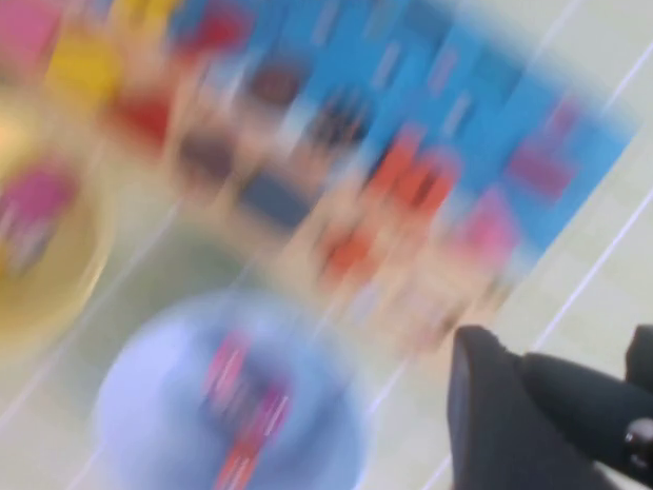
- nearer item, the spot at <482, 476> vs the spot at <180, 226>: the spot at <482, 476>
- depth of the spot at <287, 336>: 30.5 cm
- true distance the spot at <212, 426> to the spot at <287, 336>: 6.3 cm
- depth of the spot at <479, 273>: 33.4 cm
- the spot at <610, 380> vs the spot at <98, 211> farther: the spot at <98, 211>
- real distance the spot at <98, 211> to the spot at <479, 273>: 19.7 cm
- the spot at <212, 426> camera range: 32.1 cm
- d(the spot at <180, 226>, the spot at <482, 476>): 28.0 cm
